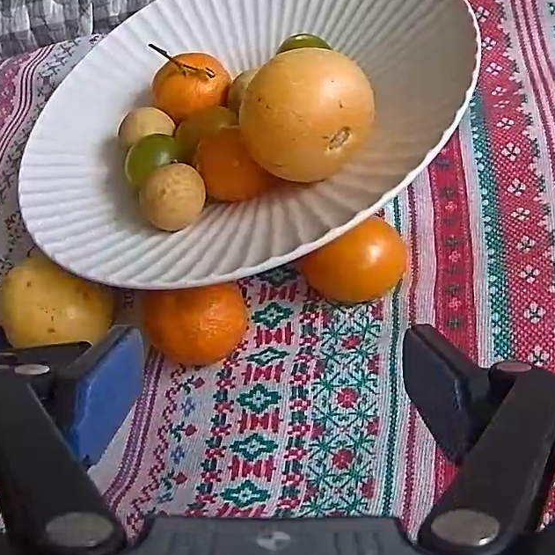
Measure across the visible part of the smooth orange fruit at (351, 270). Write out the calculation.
Actual size ≈ 3.6 cm
Opposite edges: (315, 292), (403, 240)
Size in the image = sqrt((403 - 315)^2 + (292 - 240)^2) = 102 px
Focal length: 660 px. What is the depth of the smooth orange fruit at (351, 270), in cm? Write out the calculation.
Depth = focal length * actual size / size in the image = 660 * 3.6 / 102 = 23.3 cm
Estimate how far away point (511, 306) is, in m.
0.200
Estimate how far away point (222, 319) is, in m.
0.222
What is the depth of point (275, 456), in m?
0.201
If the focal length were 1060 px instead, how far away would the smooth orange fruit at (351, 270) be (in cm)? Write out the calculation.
Depth = focal length * actual size / size in the image = 1060 * 3.6 / 102 = 37.4 cm
